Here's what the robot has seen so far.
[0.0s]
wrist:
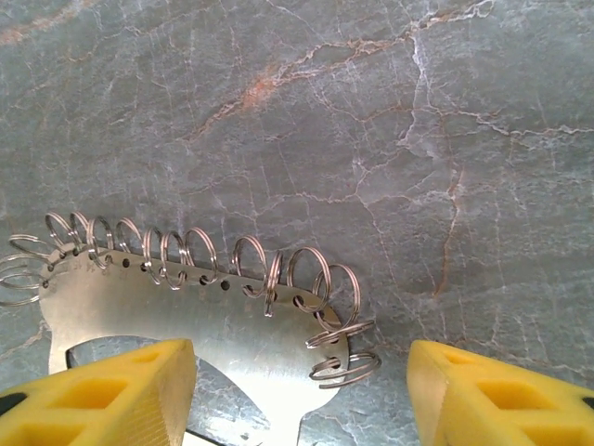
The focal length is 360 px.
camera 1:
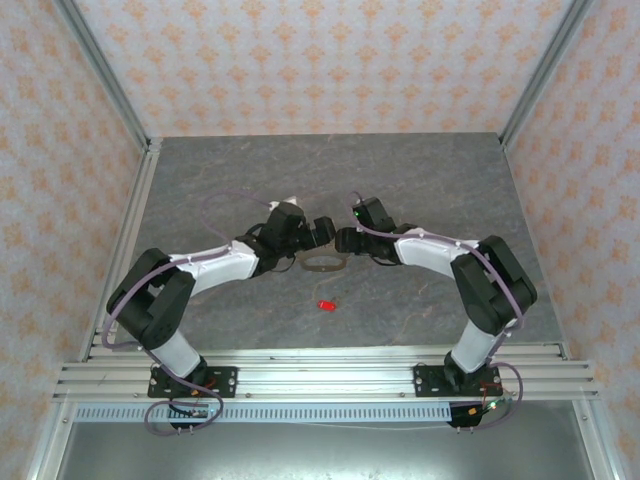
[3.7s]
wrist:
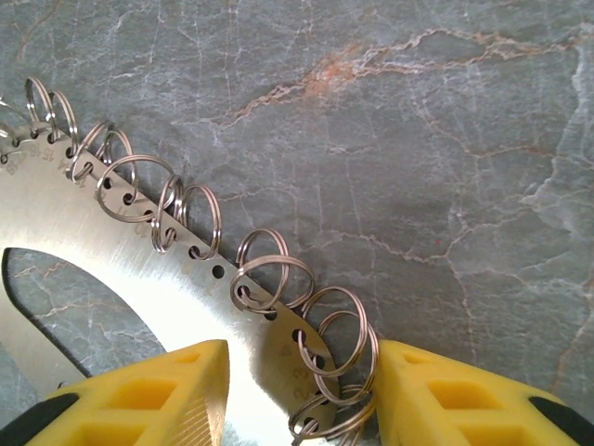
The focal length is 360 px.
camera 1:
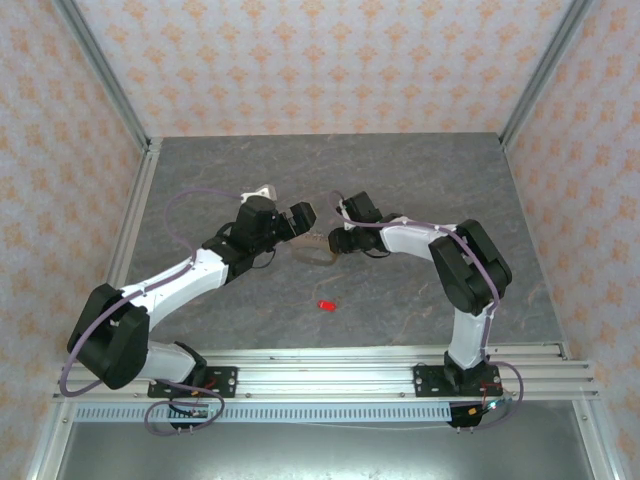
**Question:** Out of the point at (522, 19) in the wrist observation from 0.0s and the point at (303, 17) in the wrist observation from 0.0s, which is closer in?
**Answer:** the point at (522, 19) in the wrist observation from 0.0s

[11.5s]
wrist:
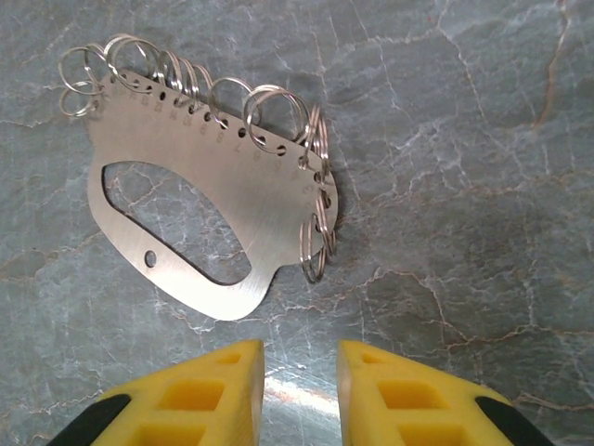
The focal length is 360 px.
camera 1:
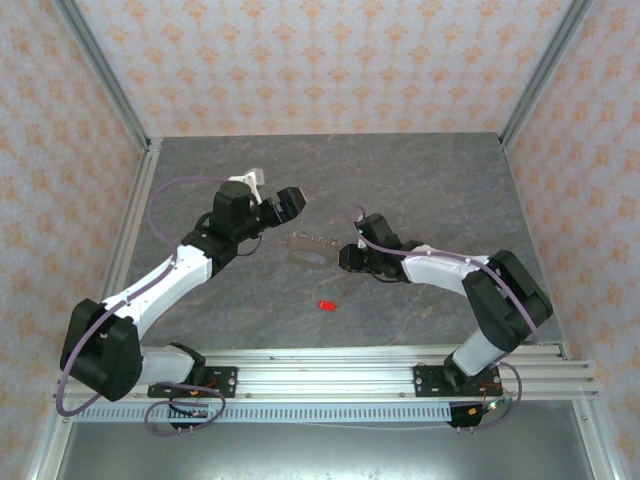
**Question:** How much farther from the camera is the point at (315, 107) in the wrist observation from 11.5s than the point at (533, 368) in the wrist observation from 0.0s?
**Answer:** 0.025 m

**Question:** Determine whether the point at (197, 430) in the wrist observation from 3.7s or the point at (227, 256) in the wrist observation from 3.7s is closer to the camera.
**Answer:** the point at (197, 430) in the wrist observation from 3.7s

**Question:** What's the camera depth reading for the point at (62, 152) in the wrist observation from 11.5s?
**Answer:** 0.204 m

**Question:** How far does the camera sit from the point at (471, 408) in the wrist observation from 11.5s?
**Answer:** 0.060 m

